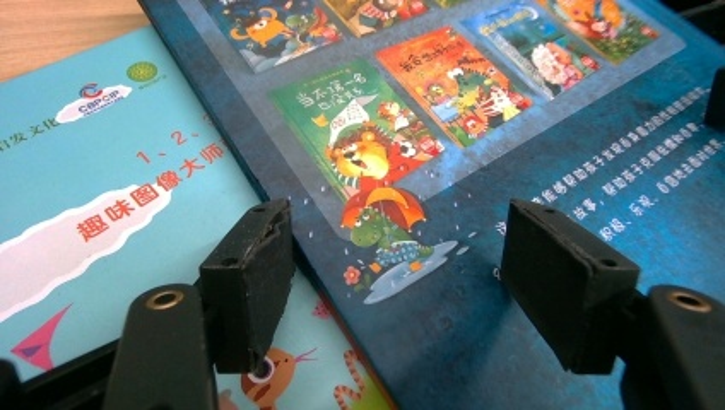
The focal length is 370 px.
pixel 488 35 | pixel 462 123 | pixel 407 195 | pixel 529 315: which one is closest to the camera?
pixel 529 315

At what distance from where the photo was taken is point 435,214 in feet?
0.332

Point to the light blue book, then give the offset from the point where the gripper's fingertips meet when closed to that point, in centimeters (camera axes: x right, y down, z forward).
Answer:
[93, 171], offset (-9.2, -1.8, -0.2)

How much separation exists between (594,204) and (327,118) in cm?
8.5

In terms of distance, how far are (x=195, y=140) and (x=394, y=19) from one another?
0.093m

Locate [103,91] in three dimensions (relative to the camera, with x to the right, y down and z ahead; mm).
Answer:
(-90, -40, 127)

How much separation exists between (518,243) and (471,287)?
1.7cm

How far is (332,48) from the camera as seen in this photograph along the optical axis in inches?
5.35

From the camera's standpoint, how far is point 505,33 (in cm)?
15.9

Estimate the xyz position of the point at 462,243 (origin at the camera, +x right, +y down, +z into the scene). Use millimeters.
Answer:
(26, 10, 98)

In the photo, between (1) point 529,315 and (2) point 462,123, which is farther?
(2) point 462,123

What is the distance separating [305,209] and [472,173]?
0.051m

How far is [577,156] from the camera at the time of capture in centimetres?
12.2

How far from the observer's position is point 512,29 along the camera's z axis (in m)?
0.161

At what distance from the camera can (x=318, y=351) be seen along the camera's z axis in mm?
97

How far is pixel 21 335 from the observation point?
8.9cm

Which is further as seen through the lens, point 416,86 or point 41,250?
point 416,86

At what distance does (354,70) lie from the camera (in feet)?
0.428
